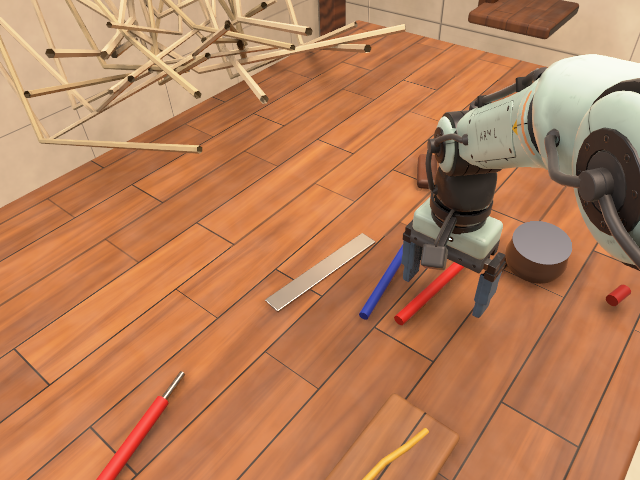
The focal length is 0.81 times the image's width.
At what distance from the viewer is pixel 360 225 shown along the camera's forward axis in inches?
33.50

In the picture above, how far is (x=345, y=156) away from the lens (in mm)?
1000

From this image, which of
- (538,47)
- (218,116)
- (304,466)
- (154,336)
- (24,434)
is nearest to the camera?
(304,466)

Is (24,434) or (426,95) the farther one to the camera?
(426,95)

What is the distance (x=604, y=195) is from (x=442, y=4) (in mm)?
2341

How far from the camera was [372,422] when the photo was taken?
1.921 feet

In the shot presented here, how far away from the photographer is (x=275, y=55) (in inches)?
45.37

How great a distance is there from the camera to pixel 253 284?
76.3cm

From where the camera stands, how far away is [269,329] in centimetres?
70.2

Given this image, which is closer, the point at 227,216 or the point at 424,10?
the point at 227,216

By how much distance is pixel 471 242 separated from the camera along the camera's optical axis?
58.9 centimetres

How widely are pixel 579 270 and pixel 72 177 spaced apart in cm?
89.0

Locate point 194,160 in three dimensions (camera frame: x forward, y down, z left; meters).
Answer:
(1.009, -0.154, 0.243)

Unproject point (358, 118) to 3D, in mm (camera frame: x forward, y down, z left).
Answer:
(1104, -258, -82)

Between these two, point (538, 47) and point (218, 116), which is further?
point (538, 47)

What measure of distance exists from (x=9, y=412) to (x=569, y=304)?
0.730 metres

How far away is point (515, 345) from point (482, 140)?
330mm

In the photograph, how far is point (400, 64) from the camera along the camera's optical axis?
4.230 ft

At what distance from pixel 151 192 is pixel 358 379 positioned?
528mm

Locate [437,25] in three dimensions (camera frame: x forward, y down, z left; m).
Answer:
(2.381, -0.982, -0.538)

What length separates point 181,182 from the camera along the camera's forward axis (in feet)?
3.141

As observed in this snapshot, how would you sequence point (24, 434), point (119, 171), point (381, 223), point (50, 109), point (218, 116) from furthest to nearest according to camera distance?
point (50, 109) → point (218, 116) → point (119, 171) → point (381, 223) → point (24, 434)

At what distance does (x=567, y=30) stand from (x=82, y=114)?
1904 mm
